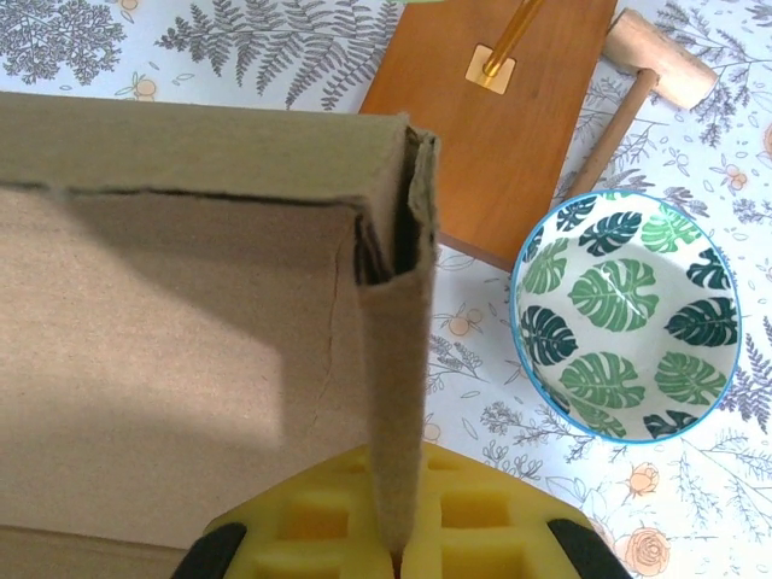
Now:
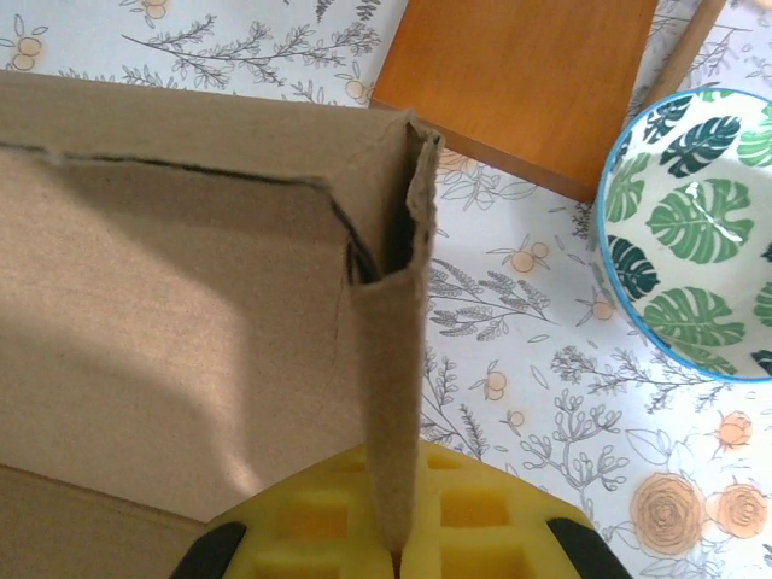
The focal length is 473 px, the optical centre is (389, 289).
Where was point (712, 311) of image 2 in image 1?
[622, 375]
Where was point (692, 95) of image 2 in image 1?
[597, 196]
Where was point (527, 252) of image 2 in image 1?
[463, 318]
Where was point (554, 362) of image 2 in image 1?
[483, 416]
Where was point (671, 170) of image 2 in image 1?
[589, 250]
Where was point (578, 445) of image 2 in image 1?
hidden
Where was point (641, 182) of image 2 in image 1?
[563, 260]
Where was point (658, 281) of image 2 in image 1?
[576, 346]
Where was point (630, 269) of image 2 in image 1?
[552, 335]
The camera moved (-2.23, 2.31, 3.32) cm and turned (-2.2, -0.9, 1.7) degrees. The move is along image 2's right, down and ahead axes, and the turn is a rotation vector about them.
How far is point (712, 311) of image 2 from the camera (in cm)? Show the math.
Same point in image 1: (622, 375)
Lens distortion: small
Corrected for the turn = (622, 375) rotated by (2.2, 0.9, -1.7) degrees = (632, 350)
Disparity in x = 632 - 712 = -80 px
Pixels from centre = 632 - 389 = 243 px
Depth = (focal length * move right - pixels from centre * move ahead) / disparity = (473 * (-2.23) - 243 * 3.32) / (-80) = (-1054.79 - 806.76) / (-80) = -1861.55 / (-80) = 23.3 cm
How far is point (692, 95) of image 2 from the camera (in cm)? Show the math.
Same point in image 1: (597, 196)
Lens distortion: small
Corrected for the turn = (597, 196) rotated by (2.2, 0.9, -1.7) degrees = (605, 170)
Disparity in x = 605 - 692 = -87 px
Pixels from centre = 605 - 389 = 216 px
Depth = (focal length * move right - pixels from centre * move ahead) / disparity = (473 * (-2.23) - 216 * 3.32) / (-87) = (-1054.79 - 717.12) / (-87) = -1771.91 / (-87) = 20.4 cm
